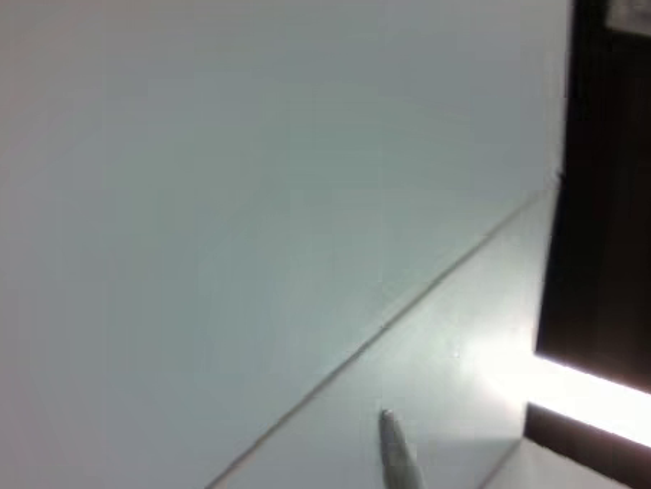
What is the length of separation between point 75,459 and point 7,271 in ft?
0.418

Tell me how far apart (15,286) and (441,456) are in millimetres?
620

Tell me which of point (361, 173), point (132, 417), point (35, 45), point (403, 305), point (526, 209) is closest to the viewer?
point (35, 45)

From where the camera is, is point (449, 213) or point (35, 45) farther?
point (449, 213)

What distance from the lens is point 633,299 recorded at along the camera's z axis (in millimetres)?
3373

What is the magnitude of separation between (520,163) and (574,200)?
2.515 meters

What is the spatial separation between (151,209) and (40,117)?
0.093 m

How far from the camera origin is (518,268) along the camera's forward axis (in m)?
0.994

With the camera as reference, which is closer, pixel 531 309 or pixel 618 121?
pixel 531 309

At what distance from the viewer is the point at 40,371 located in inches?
17.76

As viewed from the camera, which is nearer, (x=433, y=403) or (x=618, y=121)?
(x=433, y=403)

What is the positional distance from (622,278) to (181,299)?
3075 mm

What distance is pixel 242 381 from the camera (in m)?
0.600

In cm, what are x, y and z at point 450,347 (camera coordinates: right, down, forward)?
(12.6, 10.4, 88.8)

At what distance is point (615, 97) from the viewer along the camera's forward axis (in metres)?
3.061

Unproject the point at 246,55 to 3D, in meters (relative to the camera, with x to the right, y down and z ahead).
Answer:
(-0.047, -0.113, 0.525)

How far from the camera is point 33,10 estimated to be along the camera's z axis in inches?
15.71

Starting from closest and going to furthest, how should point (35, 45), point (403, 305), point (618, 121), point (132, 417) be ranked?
point (35, 45)
point (132, 417)
point (403, 305)
point (618, 121)

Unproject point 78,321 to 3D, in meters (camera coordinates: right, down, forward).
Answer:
(-0.133, 0.041, 0.464)

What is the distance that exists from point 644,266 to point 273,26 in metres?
2.998

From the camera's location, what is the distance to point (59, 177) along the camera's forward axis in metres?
0.433

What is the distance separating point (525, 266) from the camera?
3.313 feet

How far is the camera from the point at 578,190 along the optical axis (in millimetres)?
3308
